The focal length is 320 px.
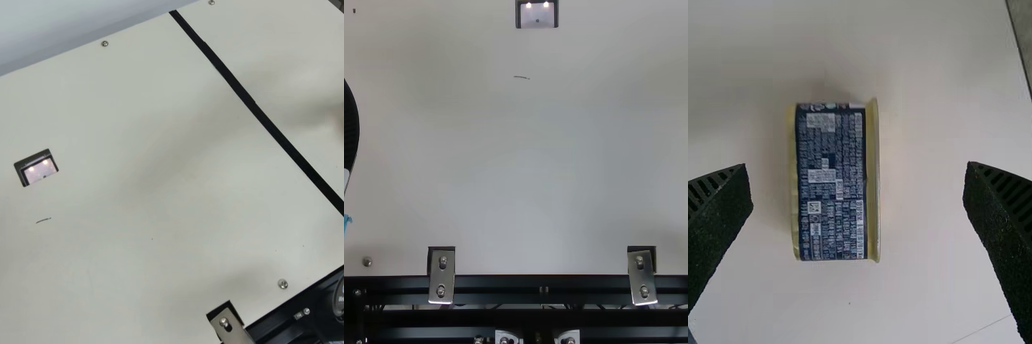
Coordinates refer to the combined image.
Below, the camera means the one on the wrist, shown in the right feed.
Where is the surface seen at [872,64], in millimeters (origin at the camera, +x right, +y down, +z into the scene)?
(9, -76, 224)

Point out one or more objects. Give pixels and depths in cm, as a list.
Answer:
- can [831,181]: 17.3 cm

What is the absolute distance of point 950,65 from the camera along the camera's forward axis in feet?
0.75

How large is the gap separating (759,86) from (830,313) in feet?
0.57

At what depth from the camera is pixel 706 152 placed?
0.729ft

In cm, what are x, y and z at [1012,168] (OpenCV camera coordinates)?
(12.0, -0.3, 24.3)

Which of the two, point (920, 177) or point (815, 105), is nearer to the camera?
point (815, 105)

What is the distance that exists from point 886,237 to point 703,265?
6.37 inches

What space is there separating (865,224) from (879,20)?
0.468 ft

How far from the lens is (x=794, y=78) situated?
0.22 meters

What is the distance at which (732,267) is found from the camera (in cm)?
22.6

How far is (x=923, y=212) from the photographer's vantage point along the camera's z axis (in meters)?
0.24

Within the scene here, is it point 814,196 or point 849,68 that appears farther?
point 849,68

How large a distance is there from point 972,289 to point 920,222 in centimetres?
7.4

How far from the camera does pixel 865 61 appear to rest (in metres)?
0.22

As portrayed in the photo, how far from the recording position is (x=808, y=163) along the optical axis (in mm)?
171

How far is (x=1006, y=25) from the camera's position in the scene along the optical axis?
0.756 feet

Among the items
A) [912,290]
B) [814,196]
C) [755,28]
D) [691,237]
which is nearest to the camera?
[691,237]
